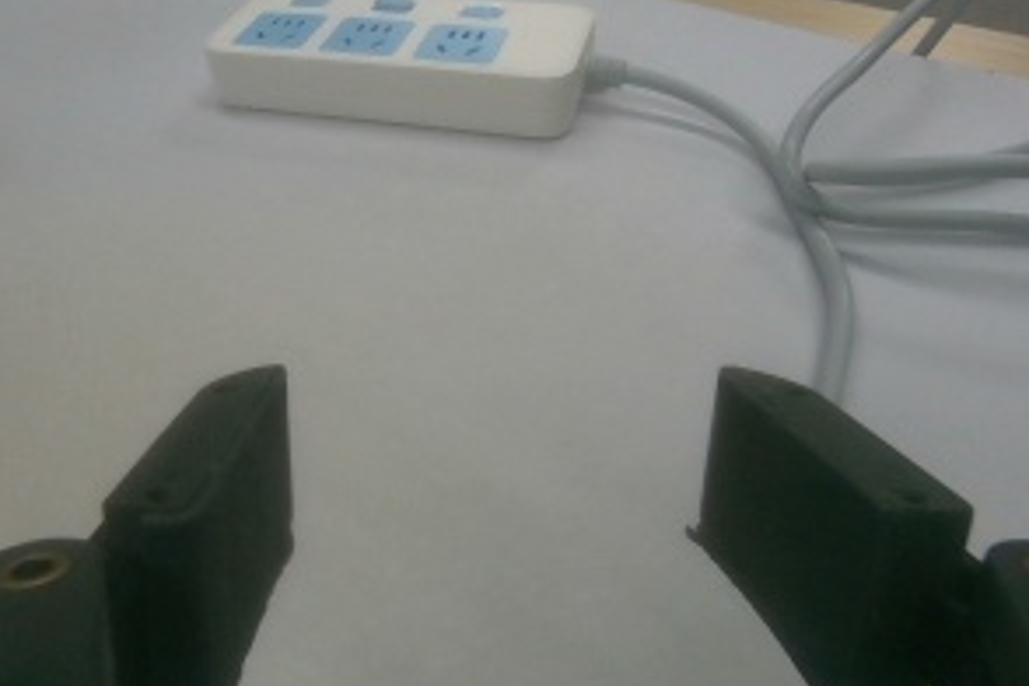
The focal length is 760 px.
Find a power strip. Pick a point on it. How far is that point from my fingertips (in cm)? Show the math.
Where the fingertips would meet: at (493, 411), depth ≈ 11.2 cm
Power strip: at (411, 57), depth ≈ 31.5 cm
Forward = object depth - fingertip depth = 31.5 - 11.2 = 20.3 cm
Right of the fingertips ≈ -1.8 cm
Down from the fingertips ≈ -13.5 cm
Straight-line distance = √(forward² + right² + down²) = √(20.3² + (-1.8)² + (-13.5)²) = 24.4 cm
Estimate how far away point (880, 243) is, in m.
0.27
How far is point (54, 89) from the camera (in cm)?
37.8
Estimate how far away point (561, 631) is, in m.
0.18
